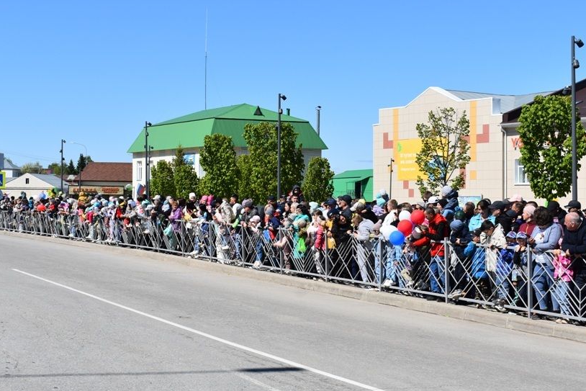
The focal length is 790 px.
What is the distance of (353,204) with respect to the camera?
61.6 ft

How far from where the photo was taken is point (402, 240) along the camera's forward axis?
1455 cm

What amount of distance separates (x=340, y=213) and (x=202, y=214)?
287 inches

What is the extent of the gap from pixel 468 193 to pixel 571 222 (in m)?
59.4

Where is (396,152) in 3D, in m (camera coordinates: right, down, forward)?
(10.05, -4.21, 76.89)

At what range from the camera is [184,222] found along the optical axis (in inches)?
916

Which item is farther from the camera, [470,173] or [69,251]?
[470,173]

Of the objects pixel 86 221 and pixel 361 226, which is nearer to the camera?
pixel 361 226

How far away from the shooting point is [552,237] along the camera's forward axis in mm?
11981

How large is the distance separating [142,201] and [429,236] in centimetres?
1521

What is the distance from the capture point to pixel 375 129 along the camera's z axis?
78902mm

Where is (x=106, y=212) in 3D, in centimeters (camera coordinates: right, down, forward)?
(-698, 62, 2943)

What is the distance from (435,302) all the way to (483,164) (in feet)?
187

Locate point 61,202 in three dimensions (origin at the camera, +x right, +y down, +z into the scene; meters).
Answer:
(-10.16, 0.32, 34.54)

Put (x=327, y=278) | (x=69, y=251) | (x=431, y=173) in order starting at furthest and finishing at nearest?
(x=431, y=173) → (x=69, y=251) → (x=327, y=278)

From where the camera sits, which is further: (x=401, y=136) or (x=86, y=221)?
(x=401, y=136)

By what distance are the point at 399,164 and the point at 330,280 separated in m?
60.4

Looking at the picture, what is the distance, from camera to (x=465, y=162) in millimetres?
64586

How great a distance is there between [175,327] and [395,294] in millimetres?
5206

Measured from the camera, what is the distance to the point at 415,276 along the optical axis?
14714 mm

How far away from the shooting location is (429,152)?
6441 cm

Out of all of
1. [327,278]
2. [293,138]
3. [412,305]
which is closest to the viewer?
[412,305]

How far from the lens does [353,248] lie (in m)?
16.3
